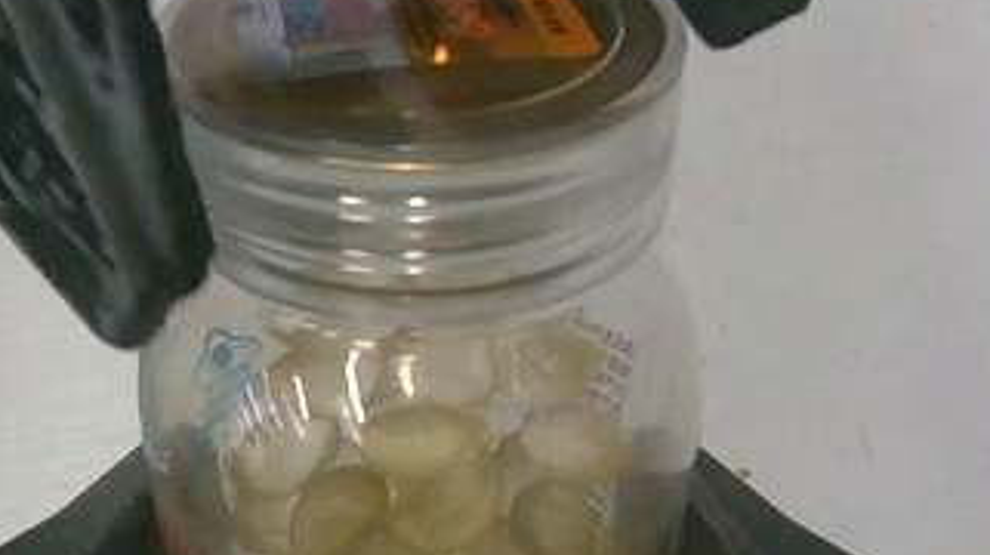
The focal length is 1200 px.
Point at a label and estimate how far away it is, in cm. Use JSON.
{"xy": [430, 13], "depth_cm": 8.8}
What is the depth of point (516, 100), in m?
0.080
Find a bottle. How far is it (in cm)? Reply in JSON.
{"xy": [424, 399], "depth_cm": 8.8}
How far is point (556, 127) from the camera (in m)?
0.078
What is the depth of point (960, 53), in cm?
39.0
